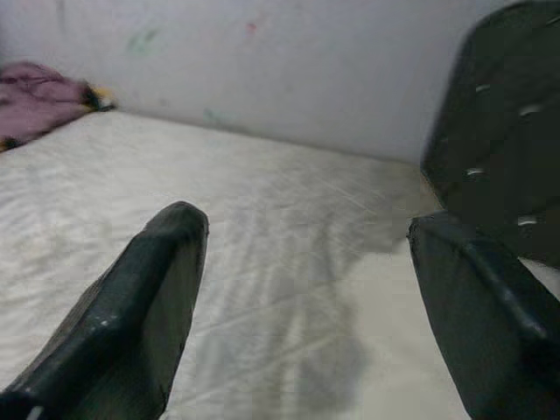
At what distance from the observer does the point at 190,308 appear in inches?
3.50

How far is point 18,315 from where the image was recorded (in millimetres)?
558

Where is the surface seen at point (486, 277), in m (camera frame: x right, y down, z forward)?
(0.038, 0.013, 0.066)

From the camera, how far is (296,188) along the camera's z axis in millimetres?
1056

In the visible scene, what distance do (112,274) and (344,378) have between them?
553mm

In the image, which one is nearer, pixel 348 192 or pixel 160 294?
pixel 160 294

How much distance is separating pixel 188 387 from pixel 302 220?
0.499m

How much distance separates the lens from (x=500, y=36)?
0.904m

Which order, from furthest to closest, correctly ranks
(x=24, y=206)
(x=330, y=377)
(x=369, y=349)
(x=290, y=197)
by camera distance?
1. (x=290, y=197)
2. (x=24, y=206)
3. (x=330, y=377)
4. (x=369, y=349)

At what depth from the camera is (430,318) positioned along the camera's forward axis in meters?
0.091

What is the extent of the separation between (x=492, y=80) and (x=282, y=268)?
2.307 ft

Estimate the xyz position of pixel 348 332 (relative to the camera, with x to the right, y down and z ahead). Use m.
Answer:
(0.118, 0.218, 0.618)

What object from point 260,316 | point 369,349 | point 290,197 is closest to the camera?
point 369,349

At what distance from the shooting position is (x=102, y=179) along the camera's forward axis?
955 mm

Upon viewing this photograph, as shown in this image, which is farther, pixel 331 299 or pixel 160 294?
pixel 331 299

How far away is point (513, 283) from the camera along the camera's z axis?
0.209 ft

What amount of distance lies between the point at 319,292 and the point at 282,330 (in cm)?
12.3

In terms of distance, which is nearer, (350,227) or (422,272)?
(422,272)

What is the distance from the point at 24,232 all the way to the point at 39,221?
0.043 metres

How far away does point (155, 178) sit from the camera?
3.286 ft

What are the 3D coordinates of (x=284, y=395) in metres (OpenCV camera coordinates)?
(0.006, 0.267, 0.501)

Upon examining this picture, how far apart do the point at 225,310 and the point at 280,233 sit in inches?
10.67

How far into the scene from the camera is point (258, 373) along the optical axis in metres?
0.525
